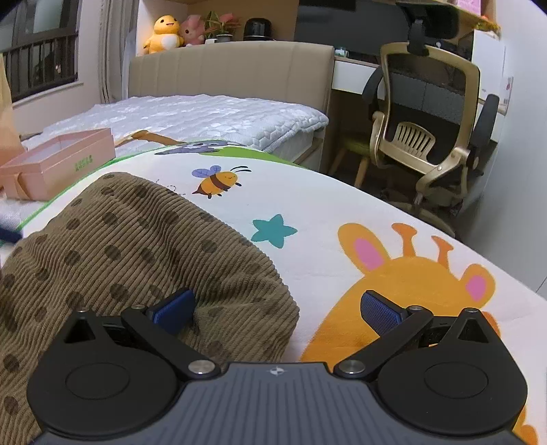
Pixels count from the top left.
Operator: The surface at x=94, y=63 — depth in cm? A rough figure will do. Return JSON.
Robot: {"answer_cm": 162}
Operator: Between the surface at x=348, y=88 and the cartoon blanket at x=325, y=219, which is nearer the lens? Return JSON.
Robot: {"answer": "cartoon blanket at x=325, y=219"}
Operator: The surface at x=101, y=85 or the surface at x=149, y=59: which one is nearer the camera? Return JSON.
Robot: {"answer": "surface at x=149, y=59"}
Operator: From where this photo was taken, how far away is the surface at x=282, y=170 in cm? A rough figure will do. Return JSON.
Robot: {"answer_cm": 34}
Operator: Guess how far the surface at x=91, y=145 is from the lens. Give it in cm. A rough figure will do. Return JSON.
Robot: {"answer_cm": 36}
Operator: Measure the surface at x=91, y=145 to the cartoon blanket at x=325, y=219, straight line. Give it in cm. A rough figure will do. Return JSON.
Robot: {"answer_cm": 43}
